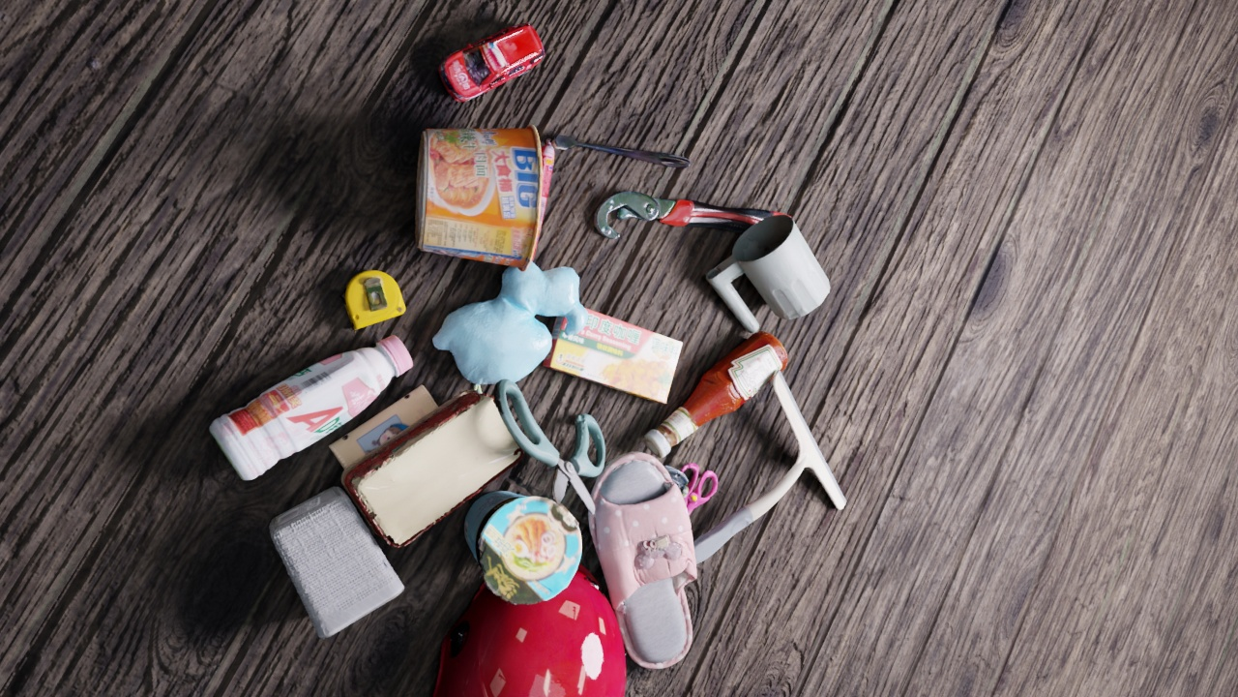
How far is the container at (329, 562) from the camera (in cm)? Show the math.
Opposite edges: (297, 505), (364, 616)
Actual size ≈ 12.8 cm
Size in pixels = sqrt((364 - 297)^2 + (616 - 505)^2) = 130 px
Focal length ≈ 890 px
Distance from the camera = focal length * actual size / size in pixels = 890 * 12.8 / 130 = 87.6 cm
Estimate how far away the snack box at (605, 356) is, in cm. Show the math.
Opposite edges: (553, 334), (675, 373)
Actual size ≈ 14.9 cm
Size in pixels = sqrt((675 - 553)^2 + (373 - 334)^2) = 128 px
Distance from the camera = focal length * actual size / size in pixels = 890 * 14.9 / 128 = 103.6 cm
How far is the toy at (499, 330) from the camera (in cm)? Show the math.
Opposite edges: (457, 368), (577, 274)
Actual size ≈ 16.5 cm
Size in pixels = sqrt((577 - 457)^2 + (368 - 274)^2) = 152 px
Distance from the camera = focal length * actual size / size in pixels = 890 * 16.5 / 152 = 96.6 cm
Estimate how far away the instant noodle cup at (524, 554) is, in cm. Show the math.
Opposite edges: (466, 541), (583, 541)
Actual size ≈ 12.3 cm
Size in pixels = 583 - 466 = 117 px
Distance from the camera = focal length * actual size / size in pixels = 890 * 12.3 / 117 = 93.6 cm
